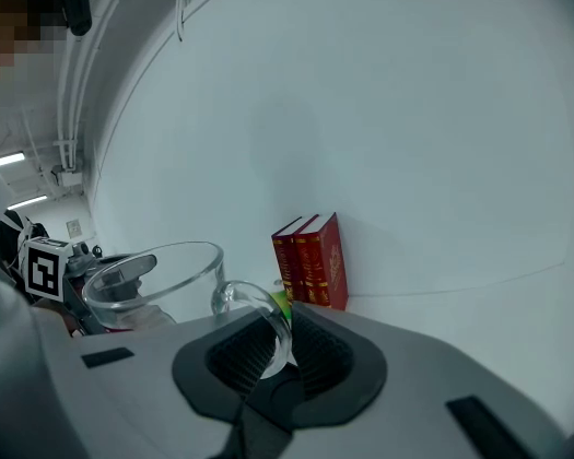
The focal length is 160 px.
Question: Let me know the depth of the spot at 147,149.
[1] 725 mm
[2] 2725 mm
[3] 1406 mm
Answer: [1] 725 mm

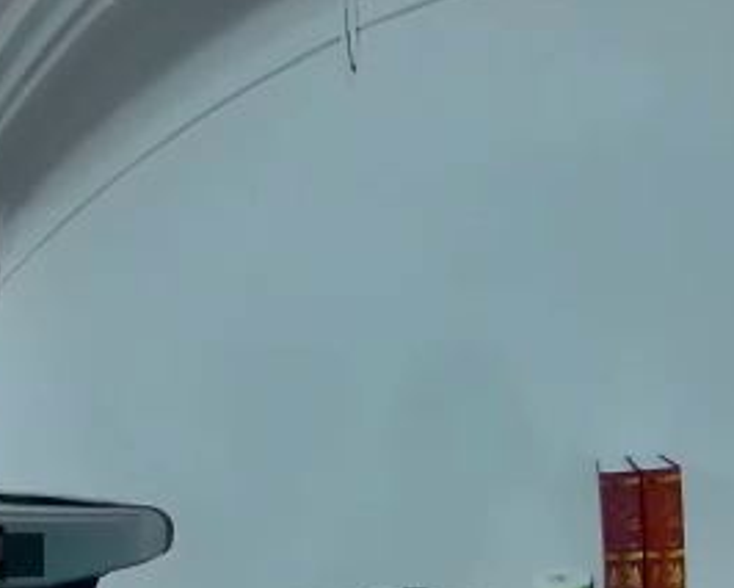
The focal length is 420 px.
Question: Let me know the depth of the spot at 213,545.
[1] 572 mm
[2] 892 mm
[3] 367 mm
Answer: [2] 892 mm

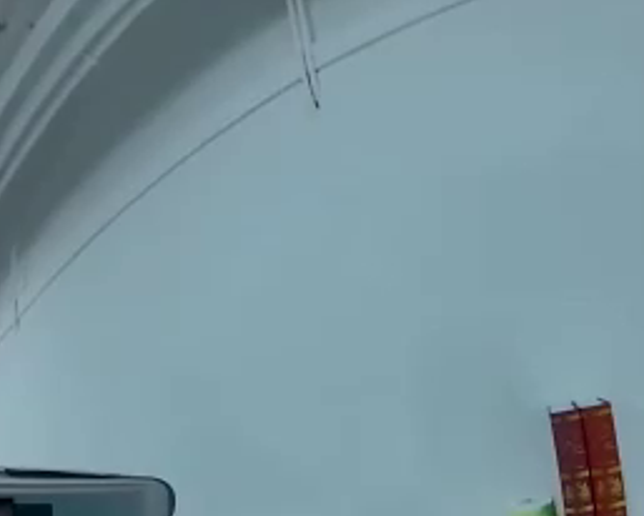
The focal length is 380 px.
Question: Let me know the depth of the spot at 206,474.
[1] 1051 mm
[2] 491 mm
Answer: [1] 1051 mm

